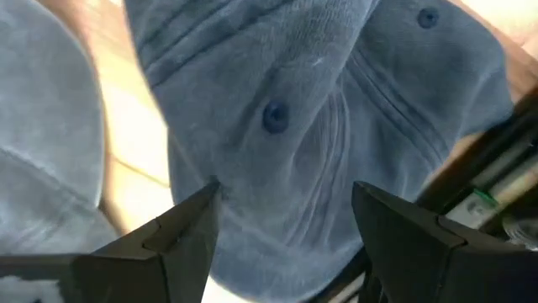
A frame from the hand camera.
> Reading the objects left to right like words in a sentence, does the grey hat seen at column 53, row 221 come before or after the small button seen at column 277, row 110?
before
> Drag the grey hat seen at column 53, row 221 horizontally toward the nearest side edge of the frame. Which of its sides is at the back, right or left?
right
